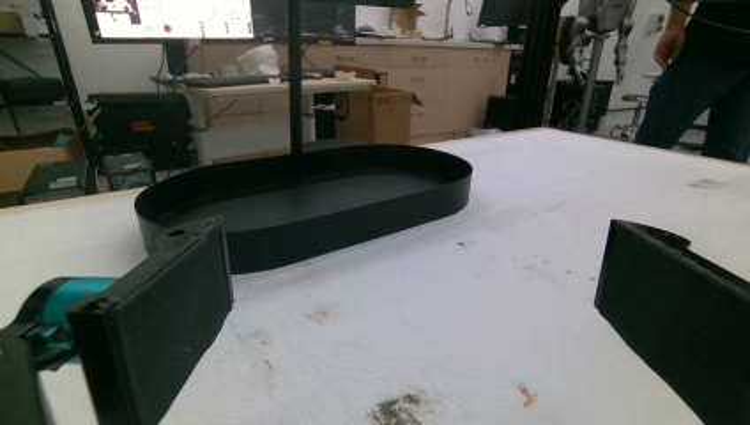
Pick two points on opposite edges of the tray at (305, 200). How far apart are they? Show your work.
Actual span: about 25.6 cm
Edges: (142, 232), (469, 183)
Span in the image = sqrt((469 - 142)^2 + (232 - 183)^2) = 331 px
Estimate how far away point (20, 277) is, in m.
0.24
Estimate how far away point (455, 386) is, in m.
0.17
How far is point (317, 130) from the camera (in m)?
2.56
